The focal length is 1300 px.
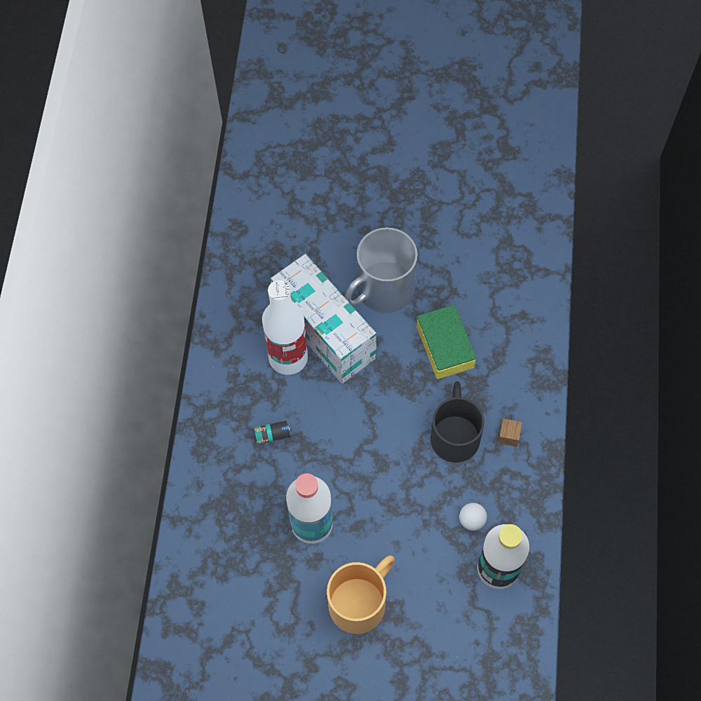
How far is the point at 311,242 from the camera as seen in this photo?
2074 mm

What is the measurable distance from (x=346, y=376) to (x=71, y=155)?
1.699 ft

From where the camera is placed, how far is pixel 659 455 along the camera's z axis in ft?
8.80

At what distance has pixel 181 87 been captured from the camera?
2.52 metres

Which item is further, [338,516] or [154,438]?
[154,438]

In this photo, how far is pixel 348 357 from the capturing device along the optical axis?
1.90 metres

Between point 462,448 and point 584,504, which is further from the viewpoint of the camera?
point 584,504

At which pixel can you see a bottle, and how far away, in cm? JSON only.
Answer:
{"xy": [310, 509], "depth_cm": 174.6}

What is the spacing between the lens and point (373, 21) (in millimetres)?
2247

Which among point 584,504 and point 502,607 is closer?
point 502,607

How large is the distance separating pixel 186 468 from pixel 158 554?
0.442ft

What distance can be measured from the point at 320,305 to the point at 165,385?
794 millimetres

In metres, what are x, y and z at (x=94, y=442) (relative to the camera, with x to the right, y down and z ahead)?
(-0.411, 0.148, 2.080)

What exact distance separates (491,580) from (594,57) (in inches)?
66.75

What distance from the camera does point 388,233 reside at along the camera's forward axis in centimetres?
196.7

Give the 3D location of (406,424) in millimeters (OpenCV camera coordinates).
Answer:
(84, 111, 1948)

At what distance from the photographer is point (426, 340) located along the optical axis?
6.434ft

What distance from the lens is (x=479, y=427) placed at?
75.33 inches
